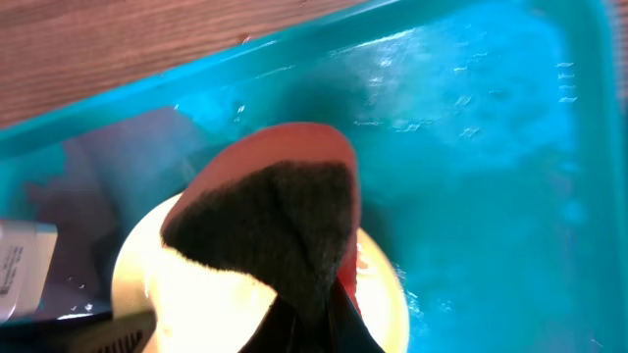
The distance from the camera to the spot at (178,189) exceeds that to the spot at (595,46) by 4.8 centimetres.
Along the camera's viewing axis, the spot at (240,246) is 8.6 centimetres out.
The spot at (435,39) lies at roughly 16.7 centimetres from the camera.
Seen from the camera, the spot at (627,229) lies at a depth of 17.5 centimetres.
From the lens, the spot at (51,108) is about 19.7 centimetres away.
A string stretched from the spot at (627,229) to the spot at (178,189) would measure 26.1 centimetres.
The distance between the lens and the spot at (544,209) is 18.3 centimetres.
